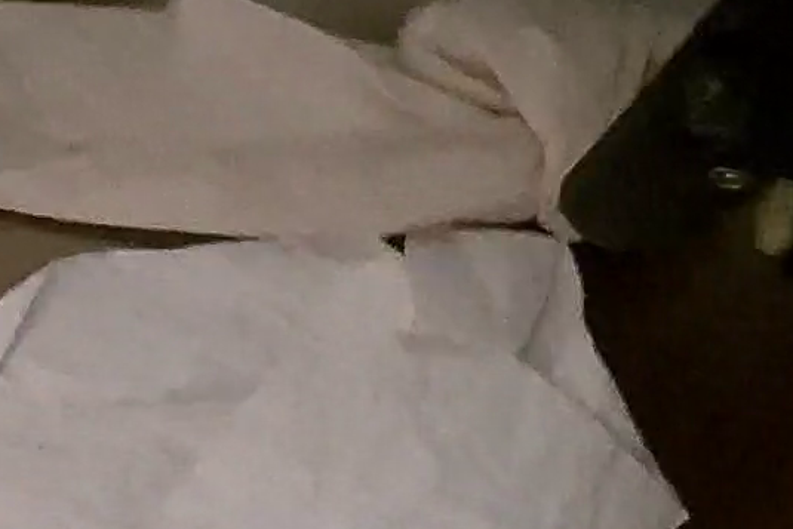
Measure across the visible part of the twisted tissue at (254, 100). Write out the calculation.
Actual size ~ 4.0 cm
Edges: (252, 239), (256, 4)
Size in pixels = sqrt((256 - 252)**2 + (239 - 4)**2) = 235 px
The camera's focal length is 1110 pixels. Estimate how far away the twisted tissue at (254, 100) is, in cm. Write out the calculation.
Depth = focal length * actual size / size in pixels = 1110 * 4.0 / 235 = 18.9 cm
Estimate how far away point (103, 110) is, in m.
0.180
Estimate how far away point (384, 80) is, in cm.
18.3
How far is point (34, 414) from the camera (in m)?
0.177
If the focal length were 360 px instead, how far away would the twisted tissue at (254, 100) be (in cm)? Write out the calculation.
Depth = focal length * actual size / size in pixels = 360 * 4.0 / 235 = 6.1 cm
